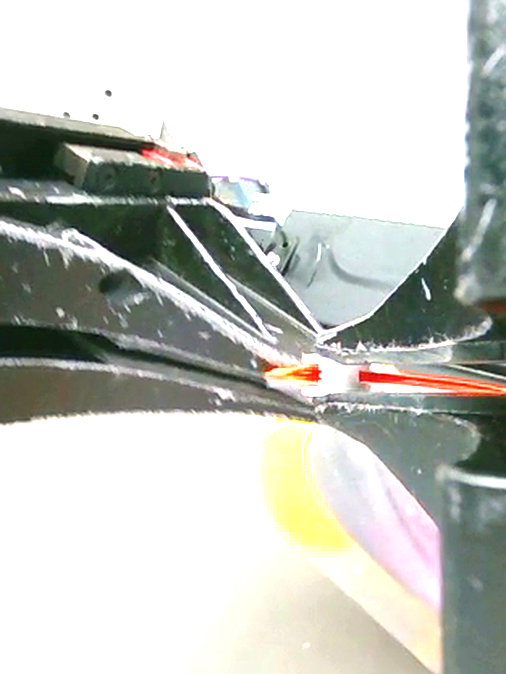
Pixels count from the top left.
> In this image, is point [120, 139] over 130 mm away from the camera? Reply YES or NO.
YES.
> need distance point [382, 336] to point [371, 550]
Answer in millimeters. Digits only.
347
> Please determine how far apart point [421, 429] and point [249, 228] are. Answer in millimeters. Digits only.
549
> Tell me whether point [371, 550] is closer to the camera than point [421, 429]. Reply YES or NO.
NO.
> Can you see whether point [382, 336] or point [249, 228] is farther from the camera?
point [249, 228]
